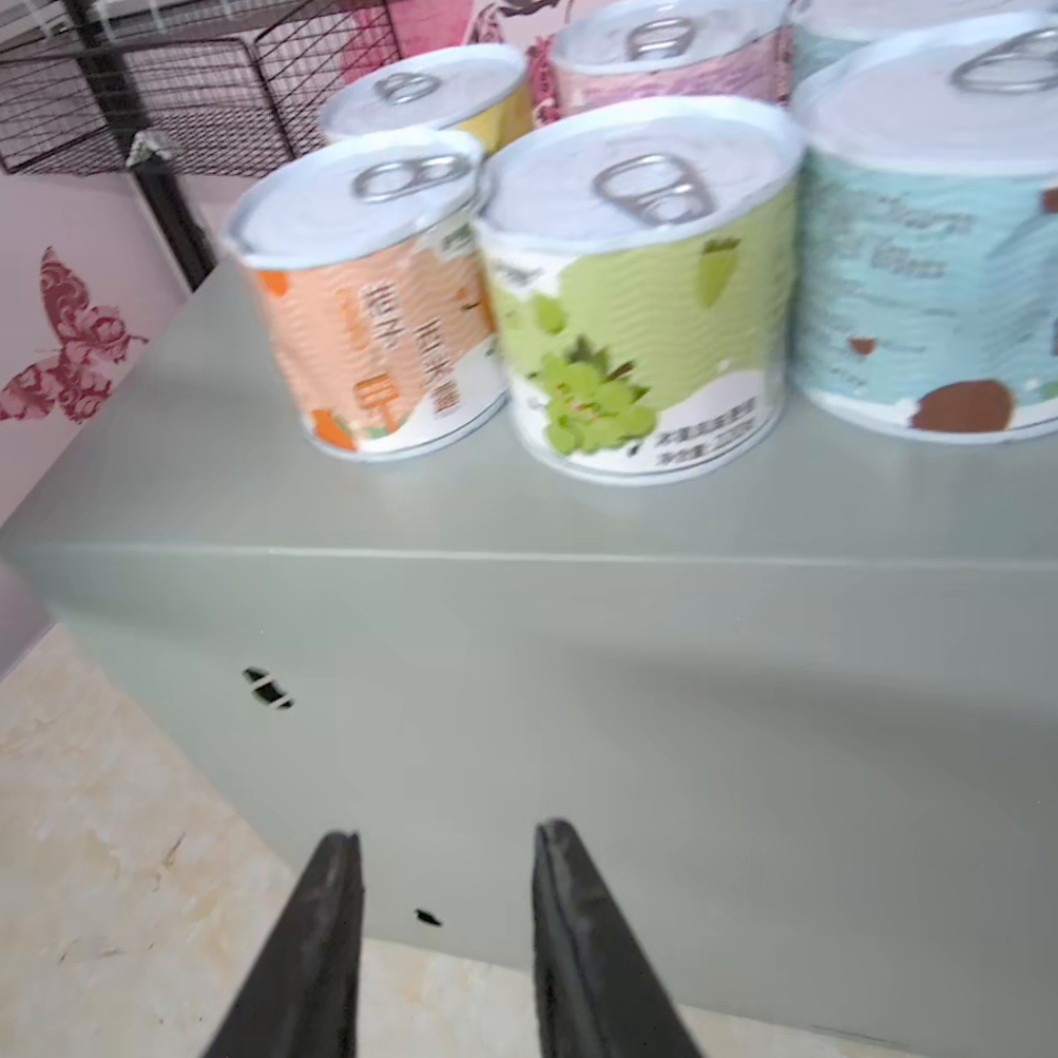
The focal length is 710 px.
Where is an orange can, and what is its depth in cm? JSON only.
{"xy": [380, 294], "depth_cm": 17.5}
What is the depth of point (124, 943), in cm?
48.2
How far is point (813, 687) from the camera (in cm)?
17.3
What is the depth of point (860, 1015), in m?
0.320
